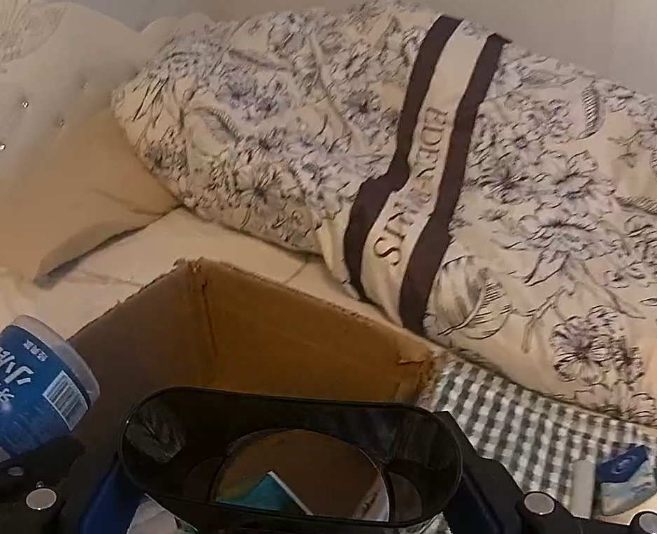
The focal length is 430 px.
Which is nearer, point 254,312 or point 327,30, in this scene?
point 254,312

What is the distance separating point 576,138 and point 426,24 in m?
0.32

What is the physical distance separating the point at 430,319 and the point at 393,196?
15.1cm

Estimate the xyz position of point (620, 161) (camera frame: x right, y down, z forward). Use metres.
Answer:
(0.455, -0.170, 0.545)

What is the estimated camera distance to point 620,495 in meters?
0.26

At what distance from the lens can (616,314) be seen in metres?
0.39

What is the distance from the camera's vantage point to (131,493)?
0.253 feet

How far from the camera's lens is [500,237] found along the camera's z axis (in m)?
0.52

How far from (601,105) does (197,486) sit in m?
0.75

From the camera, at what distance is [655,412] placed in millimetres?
336

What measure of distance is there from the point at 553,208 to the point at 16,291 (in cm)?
81.4

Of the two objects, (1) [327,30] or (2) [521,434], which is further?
(1) [327,30]

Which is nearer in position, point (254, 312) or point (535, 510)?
point (535, 510)

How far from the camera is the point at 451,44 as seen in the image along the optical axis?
25.22 inches

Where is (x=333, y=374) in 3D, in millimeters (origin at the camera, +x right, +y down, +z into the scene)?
(4, 81, 319)

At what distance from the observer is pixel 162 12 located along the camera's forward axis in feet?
3.83

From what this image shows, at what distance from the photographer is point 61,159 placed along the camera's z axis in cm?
70.8
